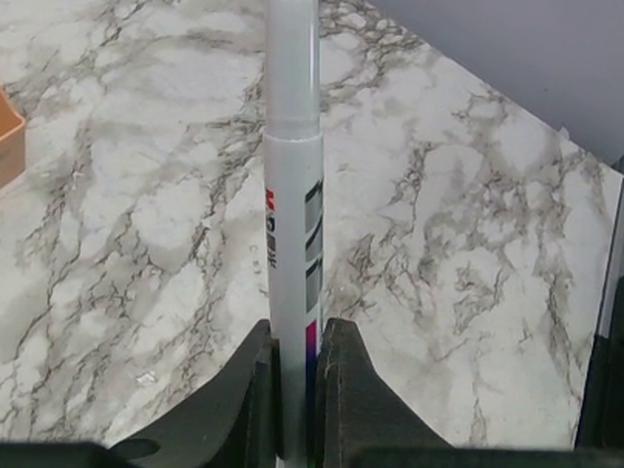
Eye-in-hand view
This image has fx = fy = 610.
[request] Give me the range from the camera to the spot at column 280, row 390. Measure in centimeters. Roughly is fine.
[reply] 10 centimeters.
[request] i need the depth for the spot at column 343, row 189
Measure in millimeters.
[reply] 495 millimeters.
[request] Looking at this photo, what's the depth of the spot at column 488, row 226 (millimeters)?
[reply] 533 millimeters.
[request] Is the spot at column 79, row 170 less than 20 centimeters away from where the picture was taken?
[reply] No.
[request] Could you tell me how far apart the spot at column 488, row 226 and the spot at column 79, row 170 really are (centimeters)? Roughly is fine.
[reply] 34 centimeters.
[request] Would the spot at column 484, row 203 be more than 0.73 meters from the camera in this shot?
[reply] No.
